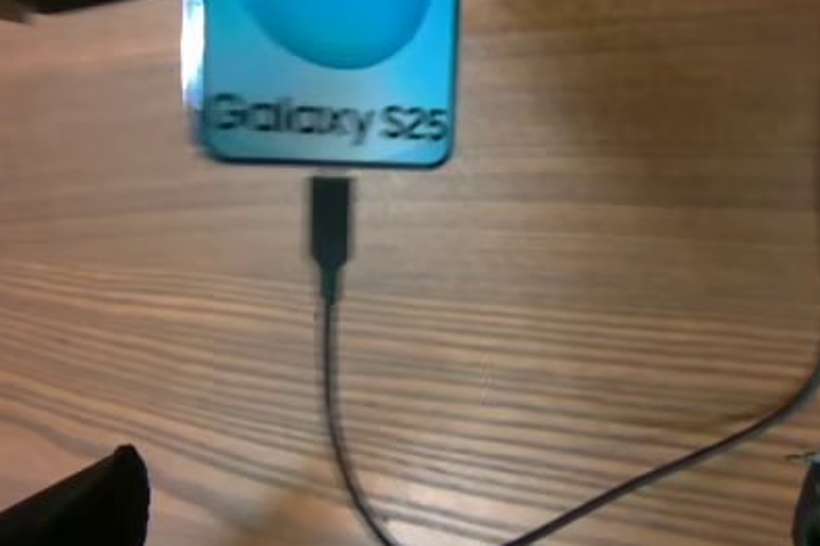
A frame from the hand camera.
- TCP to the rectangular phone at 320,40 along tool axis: 10.1 cm
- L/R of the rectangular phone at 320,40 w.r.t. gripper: left
